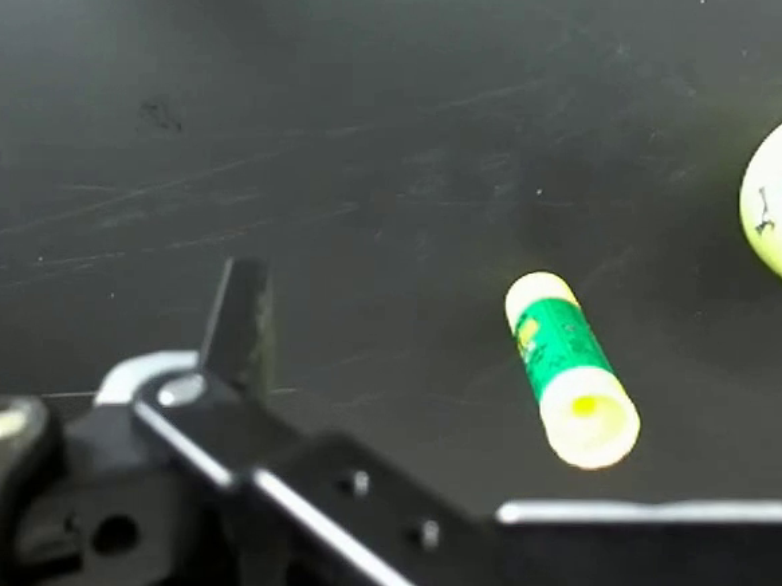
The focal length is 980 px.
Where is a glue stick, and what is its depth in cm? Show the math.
Location: (588, 413)
Opposite edges: (533, 387), (603, 353)
Size in the image = √((603 − 533)² + (387 − 353)²) = 78 px
Real size ≈ 2.8 cm
Distance = focal length × real size / size in the image = 980 × 2.8 / 78 = 35.2 cm
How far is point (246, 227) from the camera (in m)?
0.438
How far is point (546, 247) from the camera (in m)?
0.439
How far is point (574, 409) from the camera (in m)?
0.350
